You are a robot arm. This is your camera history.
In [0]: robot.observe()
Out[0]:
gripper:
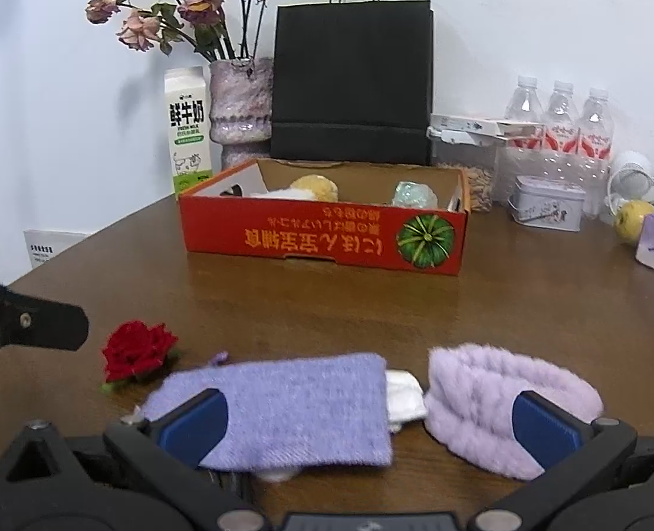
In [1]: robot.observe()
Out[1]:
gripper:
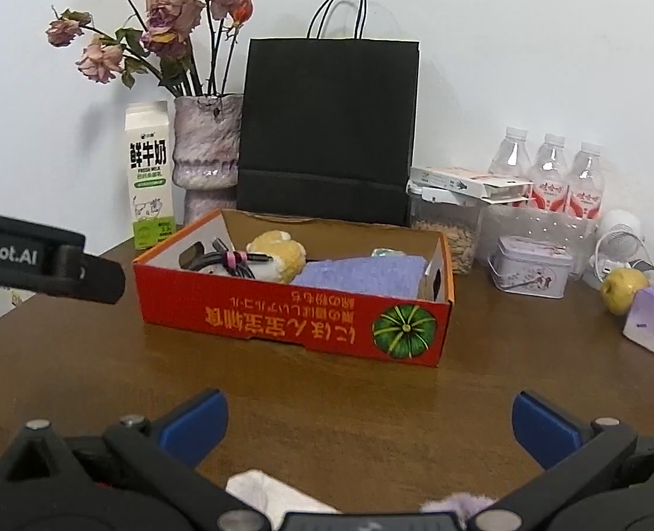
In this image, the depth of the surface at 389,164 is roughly 58.3 cm.
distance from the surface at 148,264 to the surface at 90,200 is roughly 56.8 cm
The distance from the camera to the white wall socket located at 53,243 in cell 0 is 115.0 cm.
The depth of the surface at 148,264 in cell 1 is 45.6 cm.
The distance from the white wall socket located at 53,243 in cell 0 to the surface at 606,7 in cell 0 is 147.6 cm.
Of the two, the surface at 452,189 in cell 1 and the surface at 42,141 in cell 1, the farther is the surface at 42,141 in cell 1.
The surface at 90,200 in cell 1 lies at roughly 88.5 cm from the camera.
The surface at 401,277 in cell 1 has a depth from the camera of 46.8 cm.
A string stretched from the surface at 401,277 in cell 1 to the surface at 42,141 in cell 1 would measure 92.9 cm.
